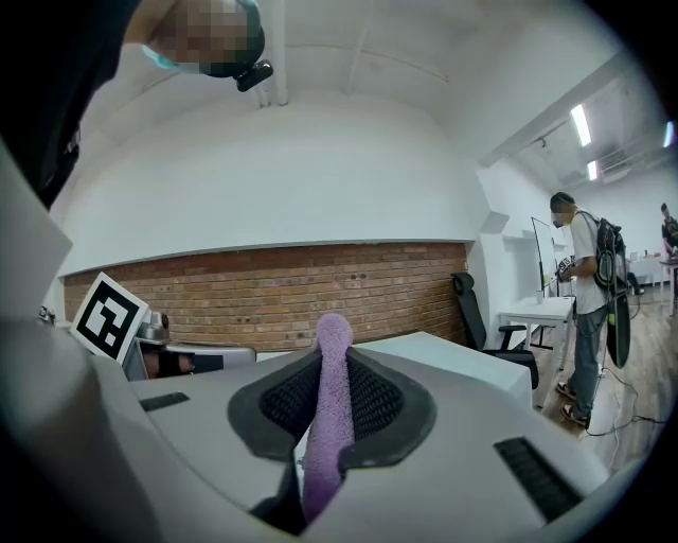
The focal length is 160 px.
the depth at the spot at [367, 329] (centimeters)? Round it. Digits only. 105
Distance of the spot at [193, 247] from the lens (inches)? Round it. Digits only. 31
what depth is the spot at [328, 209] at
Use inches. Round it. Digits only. 38
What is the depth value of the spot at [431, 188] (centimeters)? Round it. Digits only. 112
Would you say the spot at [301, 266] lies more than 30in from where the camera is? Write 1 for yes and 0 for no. 1
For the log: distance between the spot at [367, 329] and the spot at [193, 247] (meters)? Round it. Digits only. 1.25
